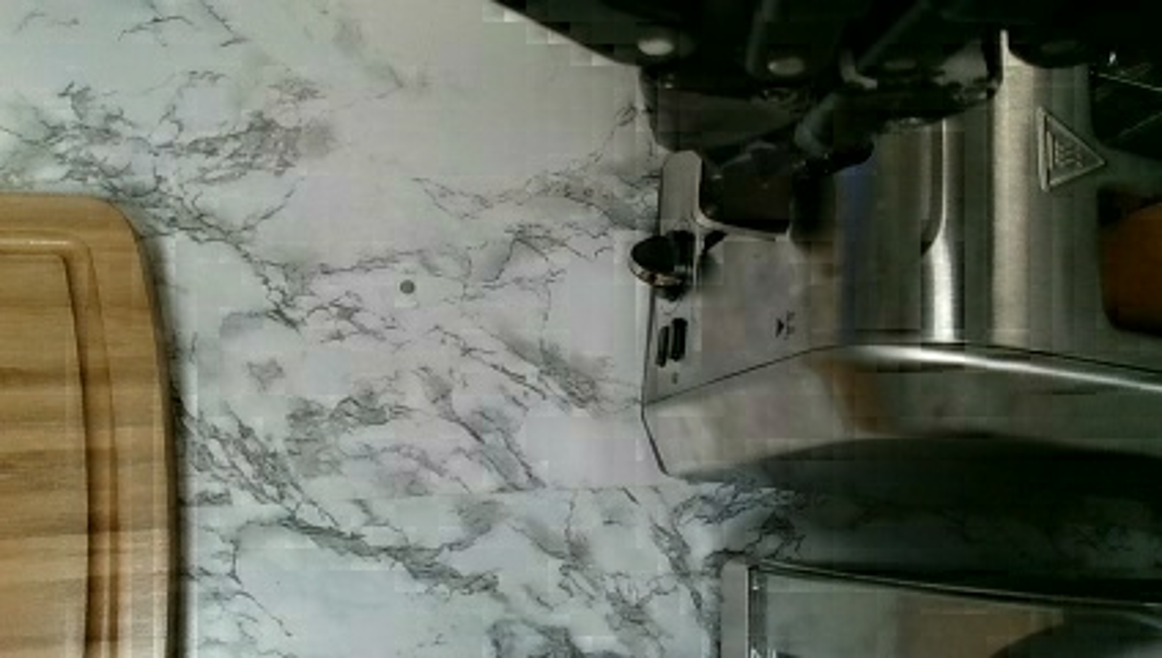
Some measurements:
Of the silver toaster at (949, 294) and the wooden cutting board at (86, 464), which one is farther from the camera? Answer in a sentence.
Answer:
Of the pair the wooden cutting board at (86, 464) and the silver toaster at (949, 294), the one farther out is the wooden cutting board.
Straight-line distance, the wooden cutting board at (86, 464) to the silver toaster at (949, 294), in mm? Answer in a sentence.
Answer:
A straight line from the wooden cutting board at (86, 464) to the silver toaster at (949, 294) would be 285 mm long.
